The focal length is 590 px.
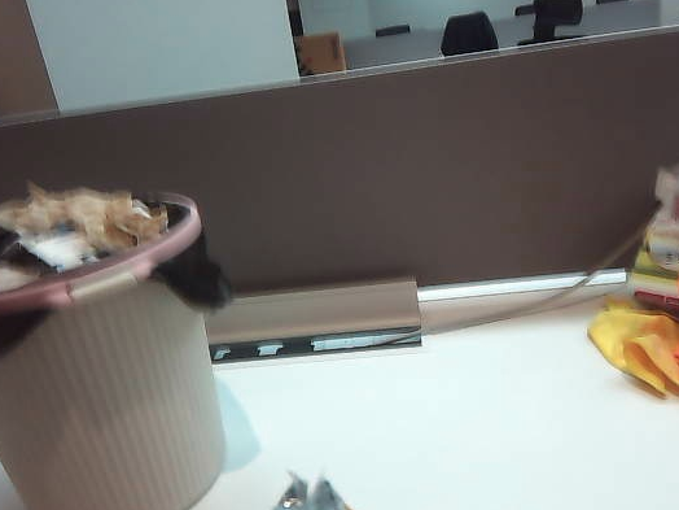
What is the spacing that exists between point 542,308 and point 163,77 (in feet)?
6.048

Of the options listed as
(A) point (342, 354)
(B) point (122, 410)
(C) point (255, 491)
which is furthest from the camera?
(A) point (342, 354)

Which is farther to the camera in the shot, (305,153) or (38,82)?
(38,82)

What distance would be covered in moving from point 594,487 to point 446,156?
461mm

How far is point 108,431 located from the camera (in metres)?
0.495

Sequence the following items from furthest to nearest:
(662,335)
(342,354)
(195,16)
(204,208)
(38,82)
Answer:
(195,16) > (38,82) > (204,208) > (342,354) > (662,335)

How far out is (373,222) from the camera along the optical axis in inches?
33.79

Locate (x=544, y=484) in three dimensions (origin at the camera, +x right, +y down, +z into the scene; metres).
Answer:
(0.184, 0.206, 0.521)

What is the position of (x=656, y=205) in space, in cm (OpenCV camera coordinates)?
(44.2, -6.9, 81.1)

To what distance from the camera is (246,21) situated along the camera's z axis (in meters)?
2.393

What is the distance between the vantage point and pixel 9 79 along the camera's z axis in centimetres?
219.2

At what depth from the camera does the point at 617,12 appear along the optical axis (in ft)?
14.396

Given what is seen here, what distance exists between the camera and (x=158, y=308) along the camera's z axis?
49.0 cm

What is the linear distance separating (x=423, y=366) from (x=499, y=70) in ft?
1.287

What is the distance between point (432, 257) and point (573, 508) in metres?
0.440

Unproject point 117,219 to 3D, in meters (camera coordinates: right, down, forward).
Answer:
(-0.195, -0.031, 0.528)

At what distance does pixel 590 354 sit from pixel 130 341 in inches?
20.44

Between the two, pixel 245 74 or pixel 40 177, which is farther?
pixel 245 74

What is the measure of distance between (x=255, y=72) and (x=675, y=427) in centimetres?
222.8

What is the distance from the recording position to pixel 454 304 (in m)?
0.873

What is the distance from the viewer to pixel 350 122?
2.637 ft

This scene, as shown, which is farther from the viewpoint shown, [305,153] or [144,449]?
[305,153]

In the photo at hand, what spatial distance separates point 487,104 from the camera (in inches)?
30.63
